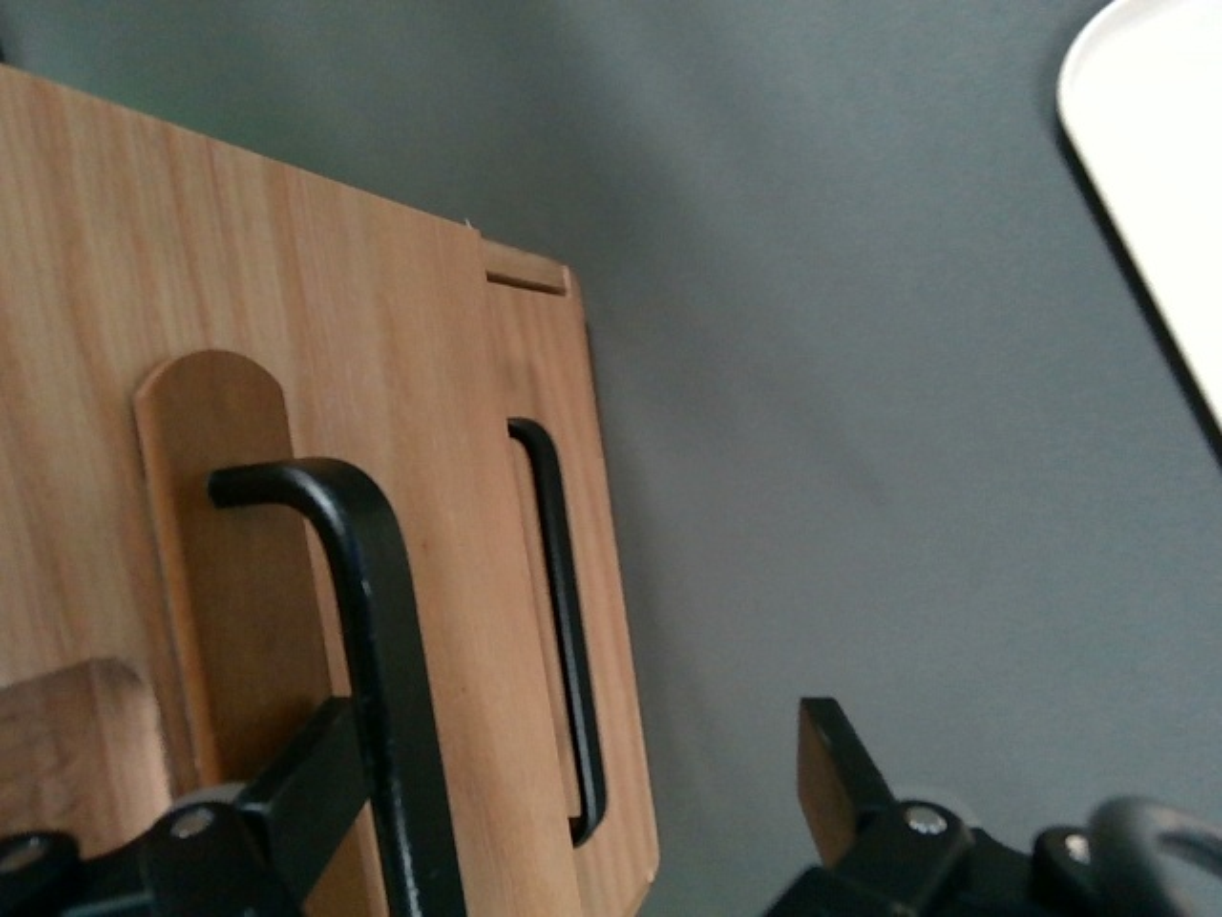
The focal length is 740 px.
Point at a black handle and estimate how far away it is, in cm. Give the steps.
Location: (537, 440)
Opposite edges: (530, 422), (593, 831)
Span in pixels = sqrt((593 - 530)^2 + (831 - 422)^2) = 414 px
Actual span ≈ 16.3 cm
Distance from the camera = focal length * actual span / span in pixels = 740 * 16.3 / 414 = 29.1 cm
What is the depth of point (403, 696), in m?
0.137
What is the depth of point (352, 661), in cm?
13.4
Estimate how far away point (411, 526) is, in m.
0.207
